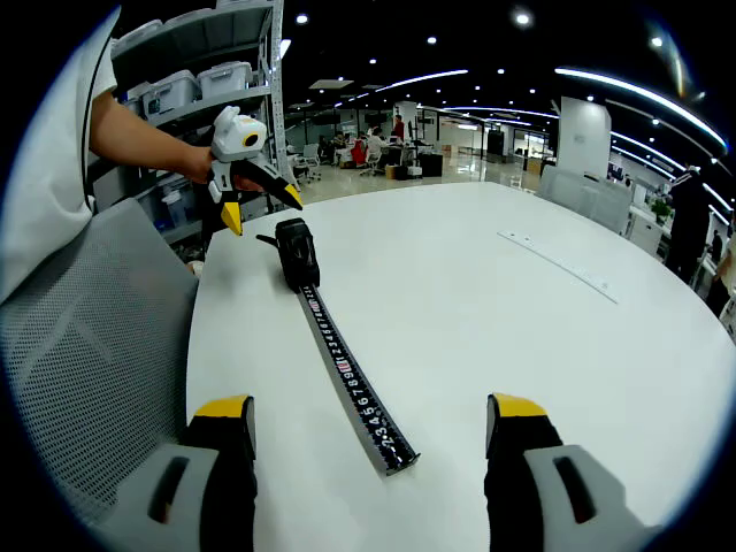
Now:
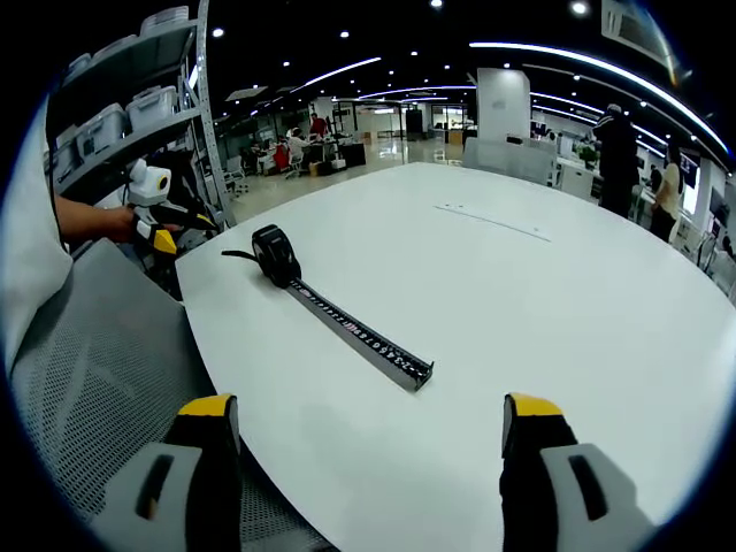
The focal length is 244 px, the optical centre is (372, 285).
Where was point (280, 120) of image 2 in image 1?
[363, 116]
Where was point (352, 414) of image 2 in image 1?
[302, 469]
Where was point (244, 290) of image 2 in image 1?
[258, 283]
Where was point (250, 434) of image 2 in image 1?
hidden
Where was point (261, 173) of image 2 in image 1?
[337, 164]
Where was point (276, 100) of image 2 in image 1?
[361, 96]
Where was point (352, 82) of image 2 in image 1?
[438, 91]
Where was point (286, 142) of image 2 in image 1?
[366, 139]
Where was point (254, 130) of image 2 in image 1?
[337, 122]
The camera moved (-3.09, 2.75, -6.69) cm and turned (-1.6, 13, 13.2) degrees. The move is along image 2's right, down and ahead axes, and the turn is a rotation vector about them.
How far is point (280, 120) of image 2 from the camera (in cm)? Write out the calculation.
In image 1: (363, 116)
Lens distortion: too large to triangulate
Depth ~ 490.1 cm
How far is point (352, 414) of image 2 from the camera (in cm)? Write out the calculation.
In image 1: (302, 469)
Lens distortion: too large to triangulate
Depth ~ 19.3 cm
